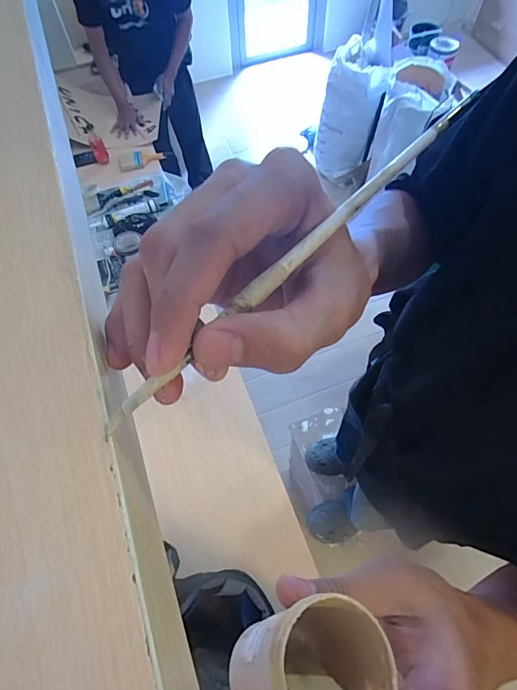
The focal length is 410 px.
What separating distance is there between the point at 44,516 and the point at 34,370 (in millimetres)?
47

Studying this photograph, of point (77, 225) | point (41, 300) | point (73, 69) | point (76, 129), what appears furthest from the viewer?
point (73, 69)

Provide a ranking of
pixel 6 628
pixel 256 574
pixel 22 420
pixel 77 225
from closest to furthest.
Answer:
1. pixel 6 628
2. pixel 22 420
3. pixel 256 574
4. pixel 77 225

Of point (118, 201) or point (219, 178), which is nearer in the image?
point (219, 178)

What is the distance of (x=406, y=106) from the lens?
189.5cm

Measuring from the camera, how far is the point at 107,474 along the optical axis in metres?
0.119

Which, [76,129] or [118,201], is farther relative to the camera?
[76,129]

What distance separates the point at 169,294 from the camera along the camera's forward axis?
0.121 meters

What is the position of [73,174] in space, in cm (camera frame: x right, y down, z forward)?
(-73.3, -67.3, 160.6)

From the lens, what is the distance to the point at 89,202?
1.615 meters

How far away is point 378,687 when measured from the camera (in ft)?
0.443

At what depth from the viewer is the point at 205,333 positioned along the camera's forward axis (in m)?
0.125

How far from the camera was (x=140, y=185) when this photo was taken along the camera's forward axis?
1680mm

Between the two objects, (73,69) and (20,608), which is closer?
(20,608)

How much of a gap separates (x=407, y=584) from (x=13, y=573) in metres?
0.159

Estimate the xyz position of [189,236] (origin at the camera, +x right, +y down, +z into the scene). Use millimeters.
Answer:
(-21, -33, 124)

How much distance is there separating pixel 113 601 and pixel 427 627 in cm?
14.1

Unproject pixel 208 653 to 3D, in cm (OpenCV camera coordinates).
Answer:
(-10.1, 62.1, 81.8)

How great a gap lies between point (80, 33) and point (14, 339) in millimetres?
2534

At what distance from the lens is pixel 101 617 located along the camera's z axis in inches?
4.00

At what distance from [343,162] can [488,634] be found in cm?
272.3

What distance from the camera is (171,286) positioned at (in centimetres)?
12.1

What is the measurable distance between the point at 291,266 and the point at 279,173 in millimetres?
31
